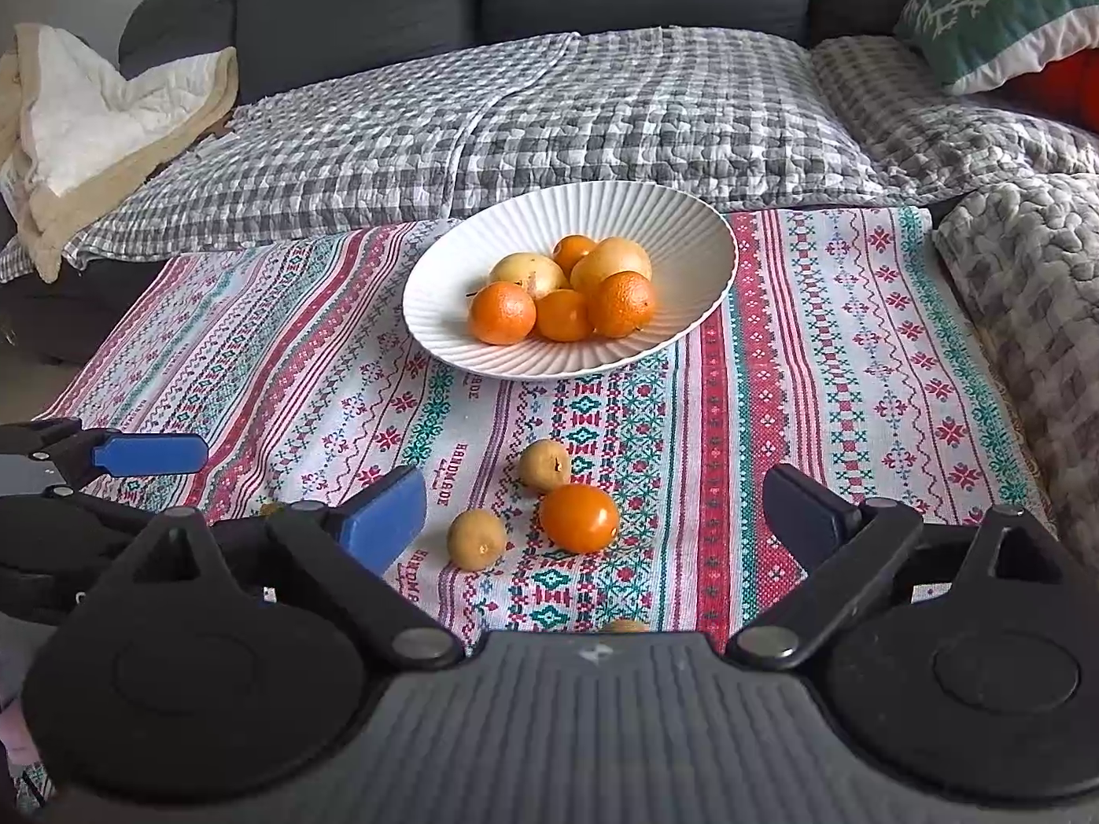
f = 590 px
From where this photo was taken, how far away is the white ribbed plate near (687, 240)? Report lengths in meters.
0.379
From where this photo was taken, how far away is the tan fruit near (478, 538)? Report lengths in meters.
0.237
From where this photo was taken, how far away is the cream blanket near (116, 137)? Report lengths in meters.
0.874
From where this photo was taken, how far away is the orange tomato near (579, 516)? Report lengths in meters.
0.240
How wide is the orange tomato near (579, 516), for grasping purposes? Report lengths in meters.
0.035
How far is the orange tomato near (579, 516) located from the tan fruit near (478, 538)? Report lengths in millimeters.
44
